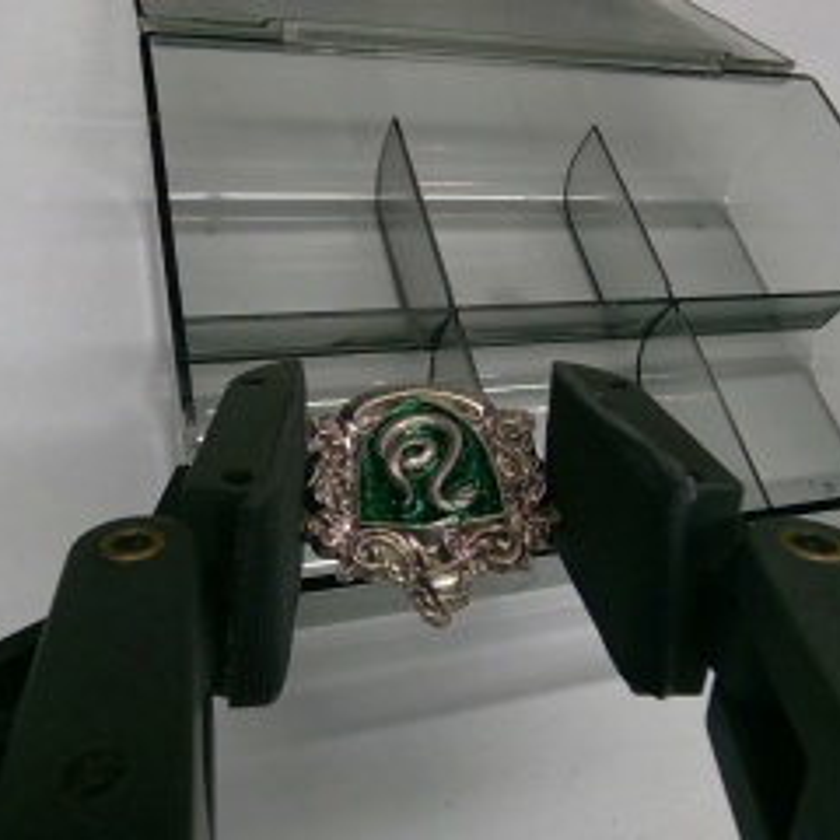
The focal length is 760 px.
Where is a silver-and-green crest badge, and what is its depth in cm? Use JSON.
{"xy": [428, 516], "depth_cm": 10.0}
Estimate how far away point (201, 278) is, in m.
0.185
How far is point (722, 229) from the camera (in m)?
0.240
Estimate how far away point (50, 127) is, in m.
0.198
